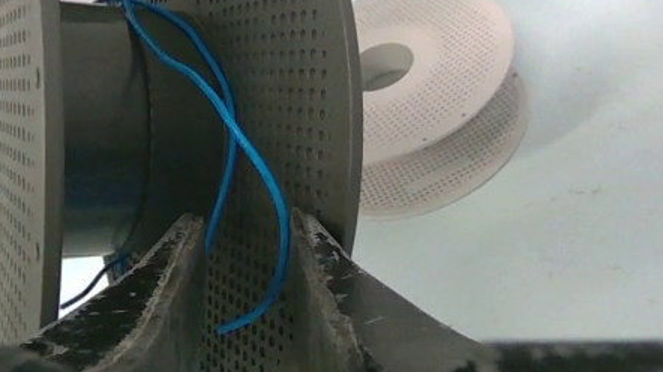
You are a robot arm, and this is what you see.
fingertips → the white perforated spool at (444,20) = 40 centimeters
